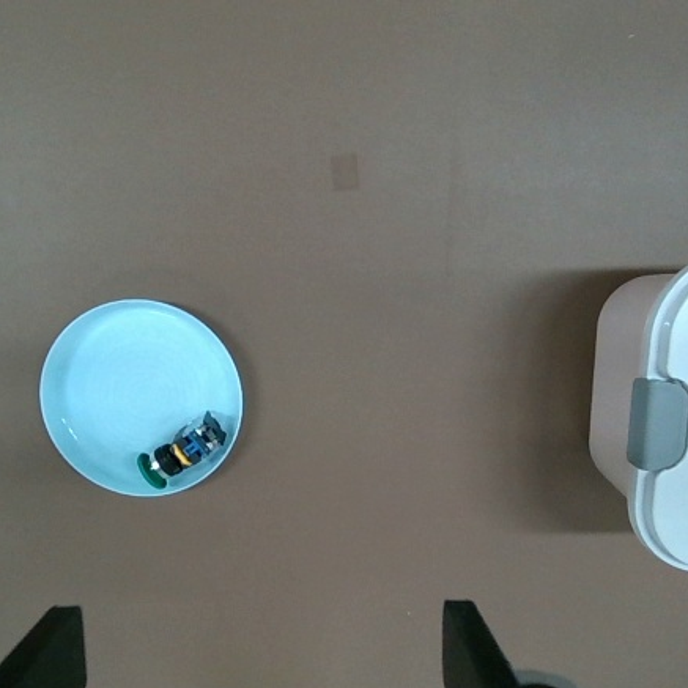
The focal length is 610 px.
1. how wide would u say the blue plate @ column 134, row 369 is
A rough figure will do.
18 centimeters
